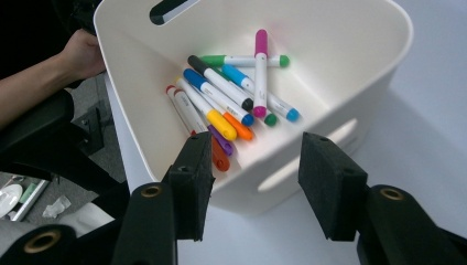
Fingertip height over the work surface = 16.3 centimetres
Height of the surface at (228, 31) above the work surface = 2.7 centimetres
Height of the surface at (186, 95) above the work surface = 2.5 centimetres
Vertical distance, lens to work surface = 26.4 centimetres
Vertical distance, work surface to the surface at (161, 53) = 5.6 centimetres
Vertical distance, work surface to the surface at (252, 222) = 0.0 centimetres
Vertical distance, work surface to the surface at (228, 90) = 2.6 centimetres
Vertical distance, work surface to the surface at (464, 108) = 0.0 centimetres
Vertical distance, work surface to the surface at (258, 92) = 3.1 centimetres
